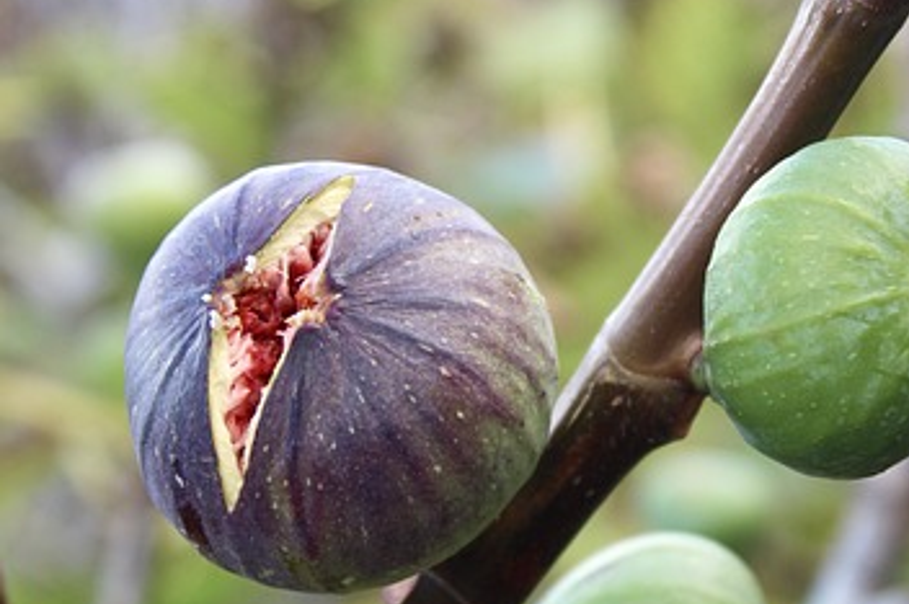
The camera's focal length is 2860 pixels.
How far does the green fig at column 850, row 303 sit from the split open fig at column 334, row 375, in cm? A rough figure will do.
6 cm
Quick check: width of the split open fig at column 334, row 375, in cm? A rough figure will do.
5 cm
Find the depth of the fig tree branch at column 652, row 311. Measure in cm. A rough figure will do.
33 cm
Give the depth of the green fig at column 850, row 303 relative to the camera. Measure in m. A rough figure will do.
0.32 m
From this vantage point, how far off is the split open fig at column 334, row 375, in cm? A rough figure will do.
31 cm
